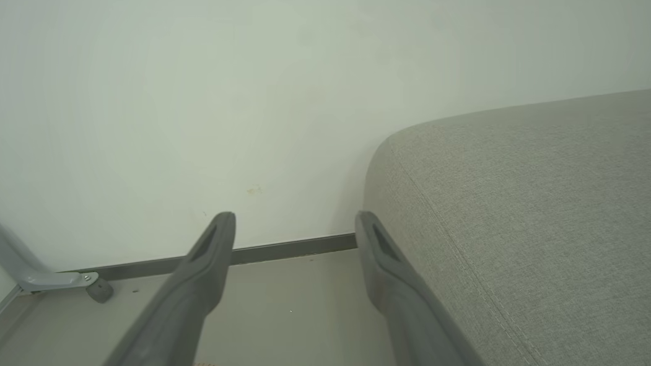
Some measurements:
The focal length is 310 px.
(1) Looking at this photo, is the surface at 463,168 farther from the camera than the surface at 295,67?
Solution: No.
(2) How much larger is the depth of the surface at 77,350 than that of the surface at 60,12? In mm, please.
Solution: 109
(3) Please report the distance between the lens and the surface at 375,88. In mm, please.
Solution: 593
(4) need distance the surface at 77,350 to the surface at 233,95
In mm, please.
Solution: 656
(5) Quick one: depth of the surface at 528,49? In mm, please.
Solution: 576
